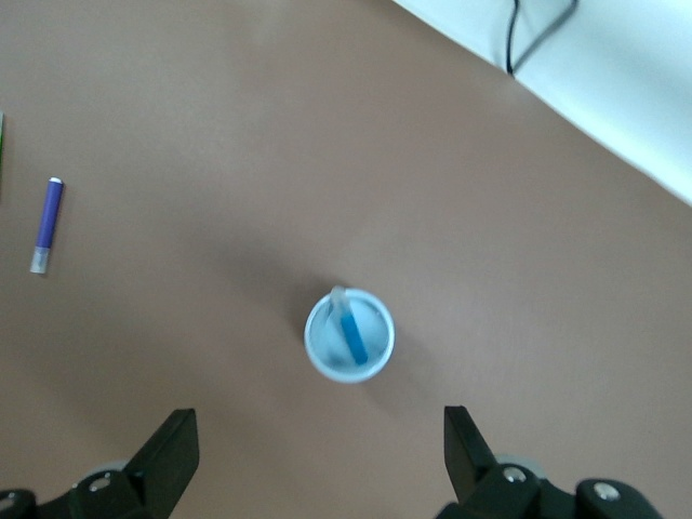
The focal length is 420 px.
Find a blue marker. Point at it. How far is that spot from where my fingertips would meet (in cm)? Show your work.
Where the fingertips would meet: pixel (321, 413), depth ~ 16.4 cm
Blue marker: pixel (44, 240), depth ~ 56.1 cm
Forward = object depth - fingertip depth = 56.1 - 16.4 = 39.7 cm
Right of the fingertips ~ -40.1 cm
Down from the fingertips ~ -8.8 cm
Straight-line distance = sqrt(forward**2 + right**2 + down**2) = sqrt(39.7**2 + (-40.1)**2 + (-8.8)**2) = 57.1 cm
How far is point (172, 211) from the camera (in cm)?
55.6
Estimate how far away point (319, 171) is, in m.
0.539
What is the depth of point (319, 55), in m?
0.558
